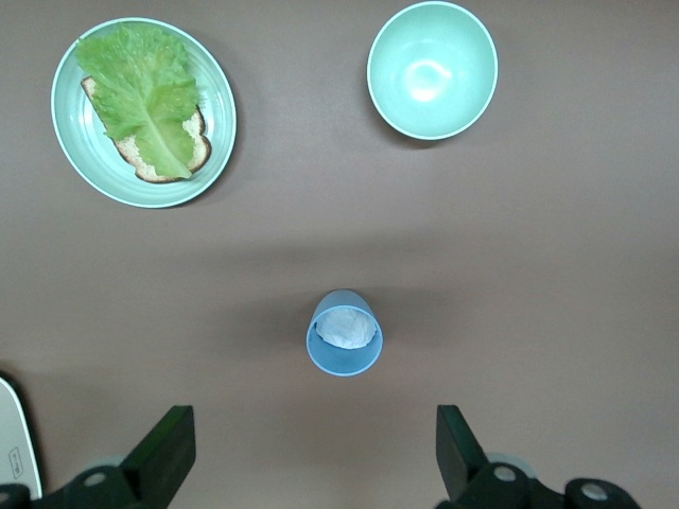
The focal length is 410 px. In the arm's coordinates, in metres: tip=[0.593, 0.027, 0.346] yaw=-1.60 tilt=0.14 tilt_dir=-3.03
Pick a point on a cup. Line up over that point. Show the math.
Cup: at (337, 361)
Where the gripper would land: (328, 244)
Gap right in the image: about 0.008 m
Gap up in the image: about -0.119 m
Image right, in the arm's axes = (cos(yaw), sin(yaw)) = (cos(-1.60), sin(-1.60)) = (-0.029, -1.000)
Image up, in the arm's axes = (-sin(yaw), cos(yaw)) = (1.000, -0.029)
Move = gap right * image right + gap up * image up = 0.008 * (-0.029, -1.000) + (-0.119) * (1.000, -0.029) = (-0.119, -0.005) m
New position = tip + move = (0.593, 0.027) + (-0.119, -0.005) = (0.474, 0.022) m
Distance to move = sqrt((-0.119)^2 + (-0.005)^2) = 0.119 m
Lined up before the move (within 0.02 m)? 0.119 >= 0.02, so no
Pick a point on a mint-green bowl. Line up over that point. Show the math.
Mint-green bowl: at (432, 60)
Where the gripper would land: (328, 244)
Gap right in the image: about 0.124 m
Gap up in the image: about 0.209 m
Image right, in the arm's axes = (cos(yaw), sin(yaw)) = (cos(-1.60), sin(-1.60)) = (-0.029, -1.000)
Image up, in the arm's axes = (-sin(yaw), cos(yaw)) = (1.000, -0.029)
Move = gap right * image right + gap up * image up = 0.124 * (-0.029, -1.000) + 0.209 * (1.000, -0.029) = (0.205, -0.130) m
New position = tip + move = (0.593, 0.027) + (0.205, -0.130) = (0.798, -0.103) m
Distance to move = sqrt(0.205^2 + (-0.130)^2) = 0.243 m
Lined up before the move (within 0.02 m)? 0.243 >= 0.02, so no
